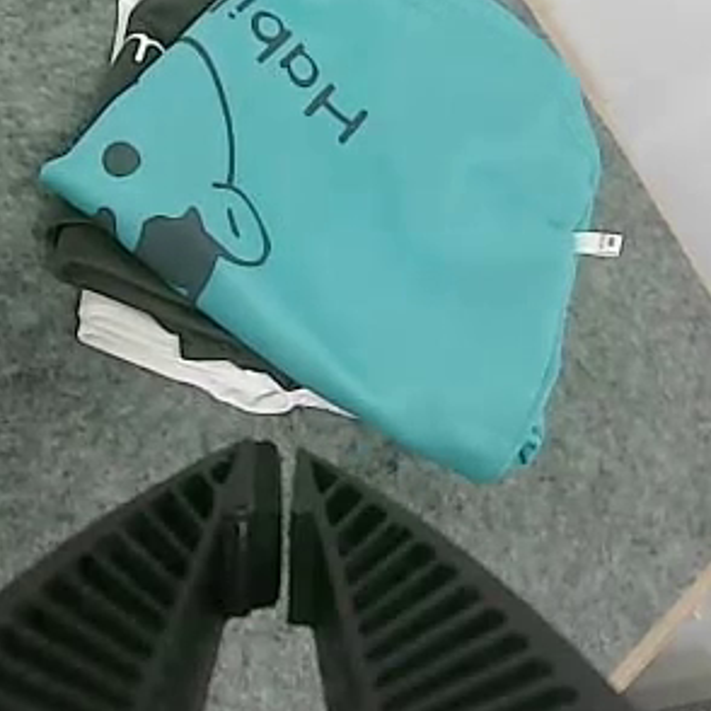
The teal shirt located at [356, 172] lies at roughly 317 mm from the camera.
Measured across, the teal shirt located at [356, 172] comes to 139 mm.
